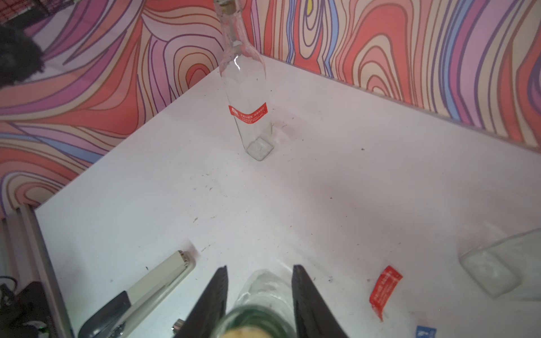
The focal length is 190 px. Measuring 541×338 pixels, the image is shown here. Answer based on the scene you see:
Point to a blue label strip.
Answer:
(425,331)

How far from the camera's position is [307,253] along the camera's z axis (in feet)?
1.021

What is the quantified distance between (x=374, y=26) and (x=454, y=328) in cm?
50.5

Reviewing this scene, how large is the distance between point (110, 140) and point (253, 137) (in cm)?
43.7

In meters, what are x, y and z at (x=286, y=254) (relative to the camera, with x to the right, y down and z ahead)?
(0.043, 0.133, 0.315)

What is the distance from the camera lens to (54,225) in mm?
407

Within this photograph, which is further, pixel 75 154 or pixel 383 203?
pixel 75 154

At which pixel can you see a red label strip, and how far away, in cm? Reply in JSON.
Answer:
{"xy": [385, 285], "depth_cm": 27.3}

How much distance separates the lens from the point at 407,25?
1.230 ft

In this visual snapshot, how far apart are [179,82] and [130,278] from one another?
0.519m

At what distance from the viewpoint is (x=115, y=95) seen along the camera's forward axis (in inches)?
19.42

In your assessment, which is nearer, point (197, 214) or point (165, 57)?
point (197, 214)

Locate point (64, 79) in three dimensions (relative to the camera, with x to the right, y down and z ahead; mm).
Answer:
(-426, -181, 411)

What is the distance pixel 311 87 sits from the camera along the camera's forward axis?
517 millimetres

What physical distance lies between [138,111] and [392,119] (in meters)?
0.666

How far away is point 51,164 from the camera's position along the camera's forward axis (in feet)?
1.498

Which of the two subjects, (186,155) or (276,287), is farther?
(186,155)

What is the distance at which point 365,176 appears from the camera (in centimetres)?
36.5

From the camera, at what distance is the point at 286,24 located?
1.768 feet
